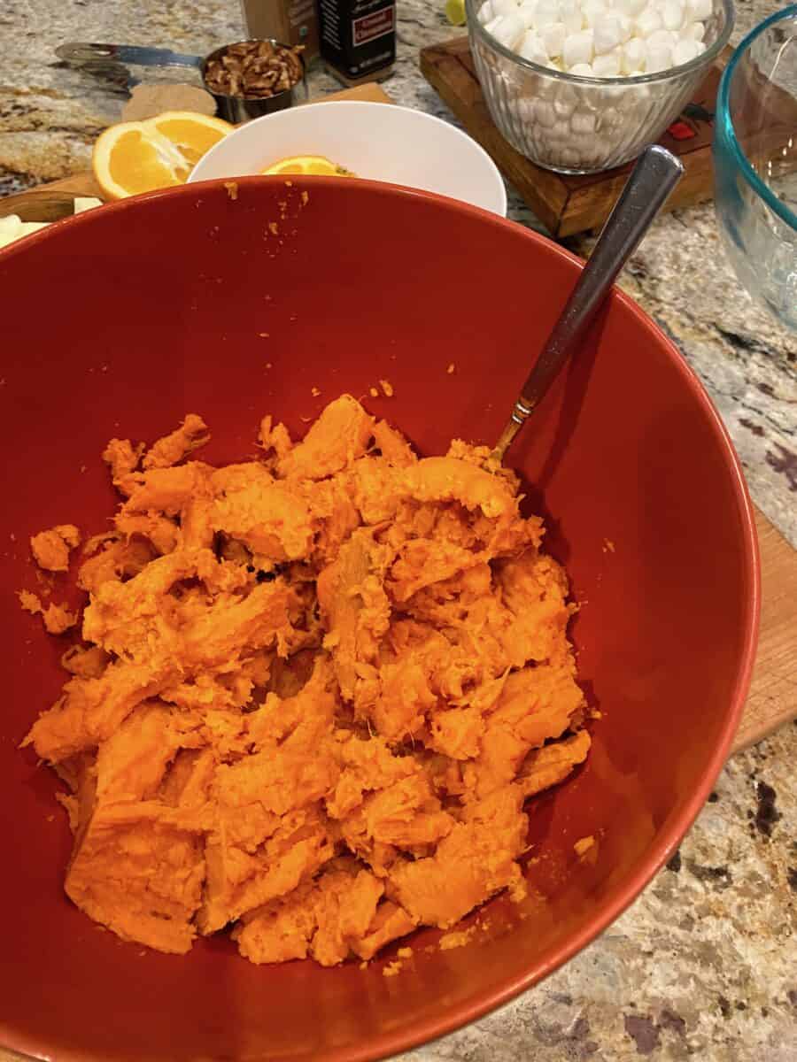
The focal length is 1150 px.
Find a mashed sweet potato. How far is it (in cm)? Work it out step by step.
Position in the image: (309, 692)
Edges: (143, 943), (471, 450)
Size in the image = √((471 − 143)² + (943 − 450)²) = 592 px
Physical size ≈ 22.7 cm
Distance from the camera = focal length × physical size / size in the image = 1150 × 22.7 / 592 = 44.1 cm
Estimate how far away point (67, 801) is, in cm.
44.4
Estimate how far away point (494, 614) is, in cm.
46.0
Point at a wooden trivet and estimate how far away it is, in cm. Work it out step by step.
Position in the image: (561, 188)
Edges: (421, 71), (712, 184)
Size in the image = √((712 − 421)² + (184 − 71)²) = 312 px
Physical size ≈ 16.5 cm
Distance from the camera = focal length × physical size / size in the image = 1150 × 16.5 / 312 = 60.8 cm
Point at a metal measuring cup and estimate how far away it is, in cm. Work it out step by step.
Position in the image: (196, 62)
Edges: (59, 44), (306, 96)
Size in the image = √((306 − 59)² + (96 − 44)²) = 252 px
Physical size ≈ 14.2 cm
Distance from the camera = focal length × physical size / size in the image = 1150 × 14.2 / 252 = 64.8 cm
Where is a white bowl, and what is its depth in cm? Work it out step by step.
Position in the image: (363, 148)
Edges: (220, 142), (494, 164)
Size in the image = √((494 − 220)² + (164 − 142)²) = 275 px
Physical size ≈ 14.2 cm
Distance from the camera = focal length × physical size / size in the image = 1150 × 14.2 / 275 = 59.4 cm
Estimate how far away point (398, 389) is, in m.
0.508
